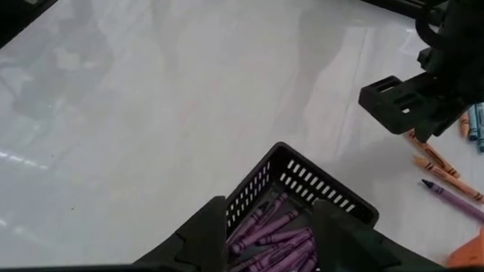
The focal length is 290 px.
* **required lateral move for the pale teal-blue crayon at (482, 131):** right
* **fingertips to the black basket at (285, 171):** 194mm
* **gripper advance to level with the pale teal-blue crayon at (482, 131):** 269mm
